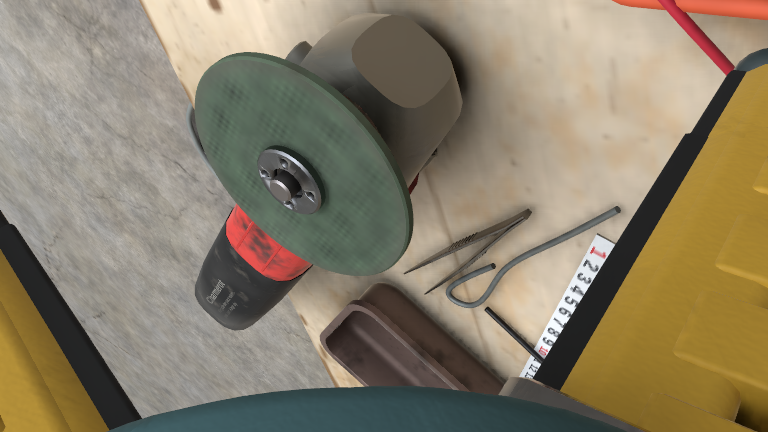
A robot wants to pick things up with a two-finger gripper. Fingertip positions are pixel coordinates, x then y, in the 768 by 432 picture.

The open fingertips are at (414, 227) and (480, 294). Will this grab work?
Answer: Yes

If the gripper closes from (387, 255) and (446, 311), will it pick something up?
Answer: No

